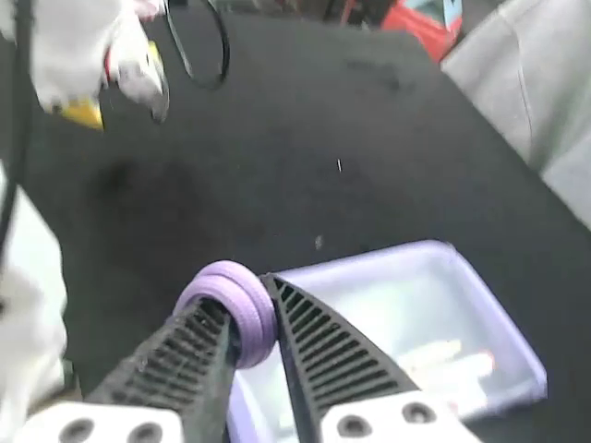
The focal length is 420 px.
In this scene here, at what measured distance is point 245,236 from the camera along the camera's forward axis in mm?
316

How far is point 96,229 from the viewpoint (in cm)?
29.0

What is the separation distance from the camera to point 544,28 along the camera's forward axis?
1.644 feet

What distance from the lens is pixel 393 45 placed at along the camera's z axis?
59.4cm

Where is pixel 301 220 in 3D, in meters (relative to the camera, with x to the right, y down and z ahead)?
(-0.001, -0.002, 0.342)

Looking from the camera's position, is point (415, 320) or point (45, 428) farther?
point (415, 320)

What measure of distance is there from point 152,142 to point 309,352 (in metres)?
0.303

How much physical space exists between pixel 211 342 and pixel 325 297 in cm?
20.0

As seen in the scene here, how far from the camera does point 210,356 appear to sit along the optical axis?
0.324 feet

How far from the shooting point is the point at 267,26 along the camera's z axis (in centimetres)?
53.0

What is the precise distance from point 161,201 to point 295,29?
1.114ft

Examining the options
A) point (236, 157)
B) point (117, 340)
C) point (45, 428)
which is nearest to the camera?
point (45, 428)

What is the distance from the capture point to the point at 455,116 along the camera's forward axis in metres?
0.519

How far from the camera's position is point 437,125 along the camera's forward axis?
495 mm

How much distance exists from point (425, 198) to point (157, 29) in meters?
0.339

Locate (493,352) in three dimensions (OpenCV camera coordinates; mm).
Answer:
(140, 96, 308)

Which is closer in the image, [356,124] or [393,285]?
[393,285]

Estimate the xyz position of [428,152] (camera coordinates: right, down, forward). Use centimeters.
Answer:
(13.7, -7.6, 45.5)

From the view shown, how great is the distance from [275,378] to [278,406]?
0.016 metres

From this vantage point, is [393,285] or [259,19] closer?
[393,285]

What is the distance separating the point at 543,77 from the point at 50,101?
52.5cm

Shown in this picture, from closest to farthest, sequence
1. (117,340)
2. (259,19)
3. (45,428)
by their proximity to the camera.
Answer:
(45,428)
(117,340)
(259,19)

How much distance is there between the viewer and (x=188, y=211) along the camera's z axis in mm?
319
